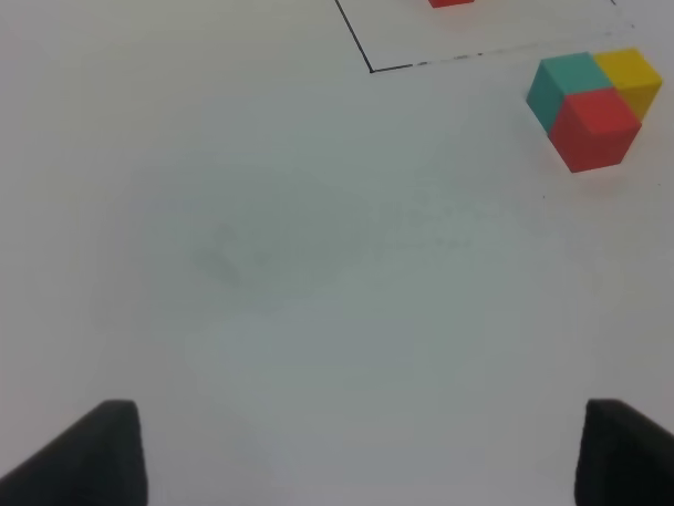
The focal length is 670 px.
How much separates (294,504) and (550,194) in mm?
237

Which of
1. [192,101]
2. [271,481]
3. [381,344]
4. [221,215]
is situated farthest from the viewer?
[192,101]

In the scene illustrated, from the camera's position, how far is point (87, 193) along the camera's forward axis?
1.325 feet

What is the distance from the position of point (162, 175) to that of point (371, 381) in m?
0.182

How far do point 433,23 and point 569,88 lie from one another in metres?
0.129

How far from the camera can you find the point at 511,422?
0.331 metres

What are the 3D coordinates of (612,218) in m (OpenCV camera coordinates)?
(0.165, -0.021, 0.404)

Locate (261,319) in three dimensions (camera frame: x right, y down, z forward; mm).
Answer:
(-40, 35, 359)

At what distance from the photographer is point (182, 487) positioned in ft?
1.013

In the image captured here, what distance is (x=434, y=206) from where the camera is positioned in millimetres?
406

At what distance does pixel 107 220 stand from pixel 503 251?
0.752ft

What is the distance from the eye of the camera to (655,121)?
1.483 feet

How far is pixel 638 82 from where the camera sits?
0.423 meters

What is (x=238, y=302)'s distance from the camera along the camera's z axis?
1.195 feet

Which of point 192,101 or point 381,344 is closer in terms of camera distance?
point 381,344

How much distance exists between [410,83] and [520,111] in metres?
0.077

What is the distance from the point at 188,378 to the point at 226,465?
49 mm

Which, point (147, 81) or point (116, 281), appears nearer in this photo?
point (116, 281)

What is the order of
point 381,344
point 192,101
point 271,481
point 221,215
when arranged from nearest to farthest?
point 271,481
point 381,344
point 221,215
point 192,101

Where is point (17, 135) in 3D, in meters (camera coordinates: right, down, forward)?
(-0.201, -0.074, 0.428)

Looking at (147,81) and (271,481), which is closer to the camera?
(271,481)

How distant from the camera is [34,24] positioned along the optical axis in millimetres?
490

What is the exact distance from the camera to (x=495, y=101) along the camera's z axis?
458 millimetres
